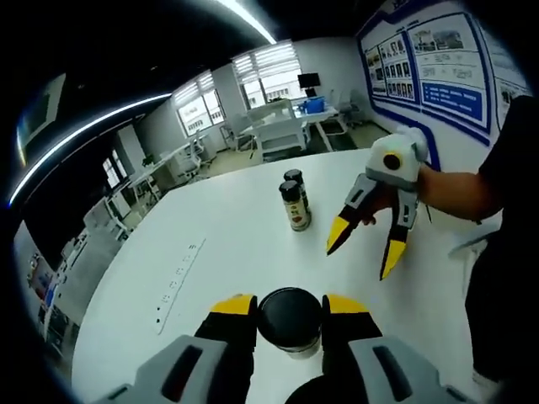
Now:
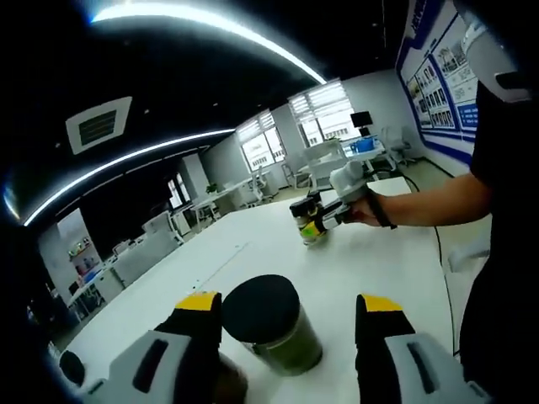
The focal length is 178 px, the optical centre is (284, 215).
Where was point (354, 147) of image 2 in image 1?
[303, 108]
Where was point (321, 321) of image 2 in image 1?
hidden
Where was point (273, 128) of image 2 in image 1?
[212, 89]
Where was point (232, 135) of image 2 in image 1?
[169, 99]
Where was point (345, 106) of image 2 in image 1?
[293, 67]
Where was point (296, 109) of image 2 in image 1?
[238, 69]
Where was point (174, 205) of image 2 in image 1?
[112, 185]
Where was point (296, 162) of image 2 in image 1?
[237, 124]
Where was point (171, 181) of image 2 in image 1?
[107, 160]
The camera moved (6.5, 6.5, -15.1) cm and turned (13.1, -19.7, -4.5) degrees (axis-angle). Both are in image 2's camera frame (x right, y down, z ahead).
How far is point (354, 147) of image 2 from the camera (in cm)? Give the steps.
Same point in image 1: (303, 108)
Lens distortion: too large to triangulate
Depth by eye ≈ 206.0 cm
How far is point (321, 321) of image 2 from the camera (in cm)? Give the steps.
Same point in image 1: hidden, so can't triangulate
Depth by eye ≈ 23.3 cm
